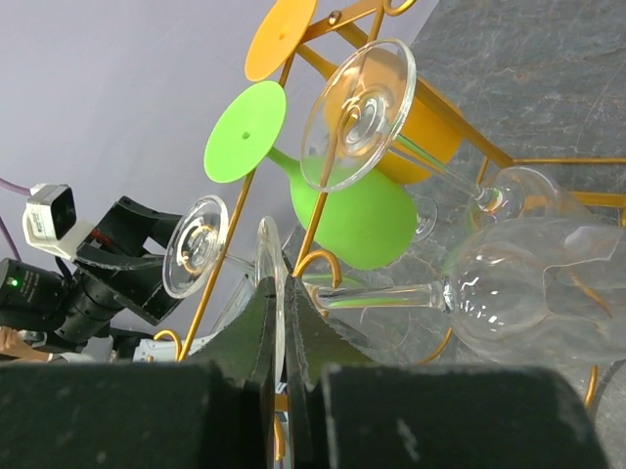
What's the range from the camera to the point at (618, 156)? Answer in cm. ~43.0cm
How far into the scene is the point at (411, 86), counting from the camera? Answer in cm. ~17.7cm
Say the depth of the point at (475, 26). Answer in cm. ~64.0cm
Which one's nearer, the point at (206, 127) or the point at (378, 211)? The point at (378, 211)
